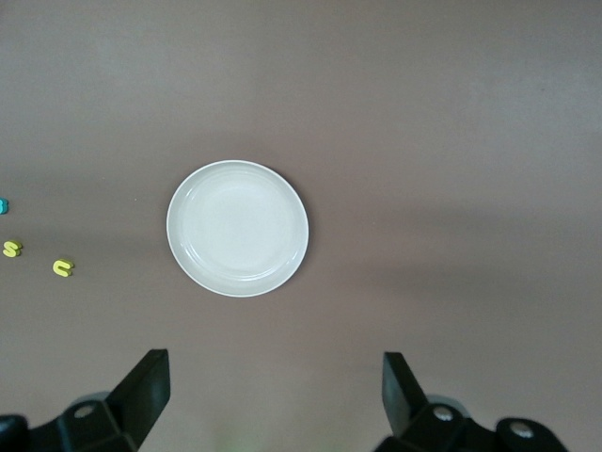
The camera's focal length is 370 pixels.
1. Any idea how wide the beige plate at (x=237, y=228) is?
7.9 inches
